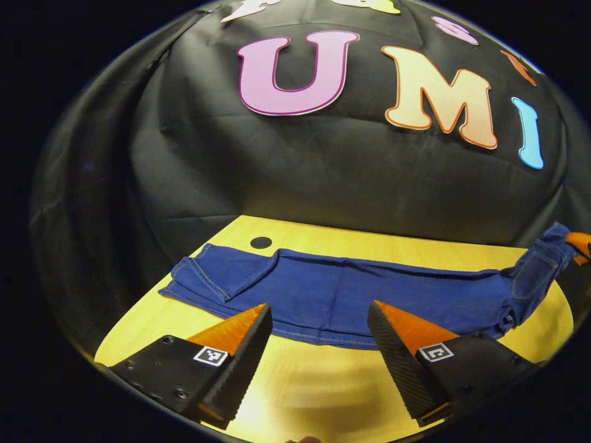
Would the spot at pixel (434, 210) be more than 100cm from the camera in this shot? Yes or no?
no
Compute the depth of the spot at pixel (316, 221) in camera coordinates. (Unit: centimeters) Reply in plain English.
Roughly 52.7cm from the viewpoint.
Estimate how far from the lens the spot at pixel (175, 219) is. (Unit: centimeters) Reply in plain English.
Approximately 59.9cm.
